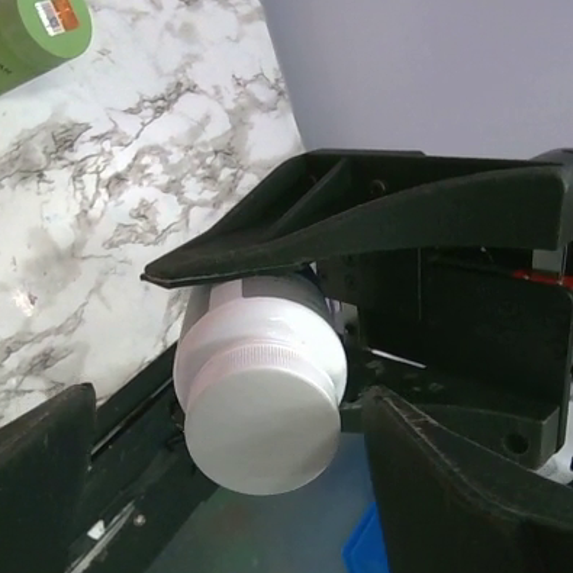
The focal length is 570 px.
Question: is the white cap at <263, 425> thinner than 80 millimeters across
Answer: yes

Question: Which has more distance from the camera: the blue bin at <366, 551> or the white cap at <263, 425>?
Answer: the blue bin

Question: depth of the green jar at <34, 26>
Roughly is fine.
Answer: 318 millimeters

